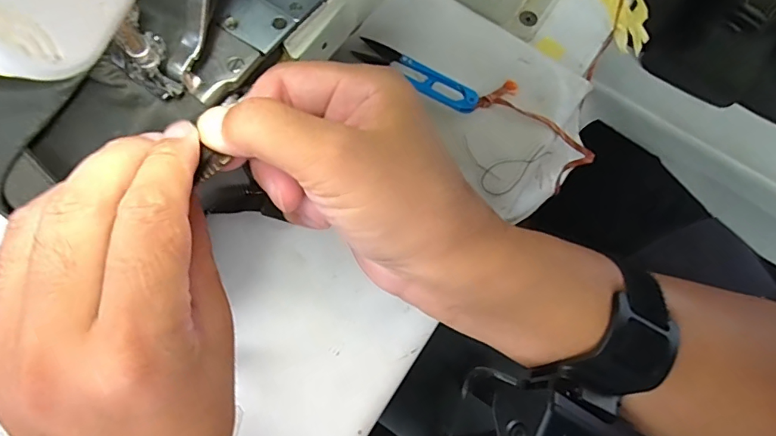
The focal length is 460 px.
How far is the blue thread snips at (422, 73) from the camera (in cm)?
34.8
